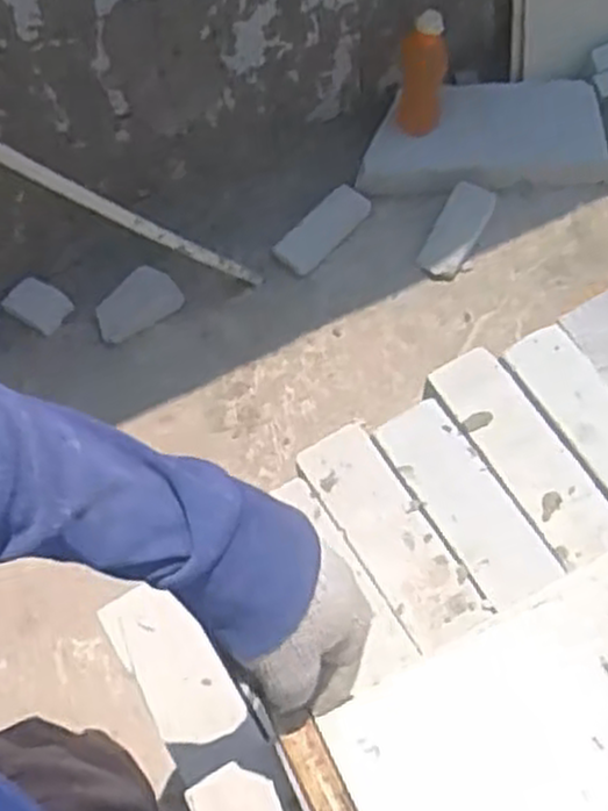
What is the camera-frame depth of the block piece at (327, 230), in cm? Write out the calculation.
Edge pixels: (285, 266), (360, 193)
Real size parallel to the image plane ≈ 19.0 cm
Size in pixels = √((360 − 285)² + (266 − 193)²) = 105 px
Focal length ≈ 910 px
Depth = focal length × real size ÷ size in pixels = 910 × 19.0 ÷ 105 = 164.7 cm
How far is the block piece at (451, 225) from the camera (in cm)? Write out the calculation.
Edge pixels: (480, 186), (431, 277)
Real size parallel to the image plane ≈ 18.5 cm
Size in pixels = √((480 − 431)² + (277 − 186)²) = 103 px
Depth = focal length × real size ÷ size in pixels = 910 × 18.5 ÷ 103 = 163.4 cm
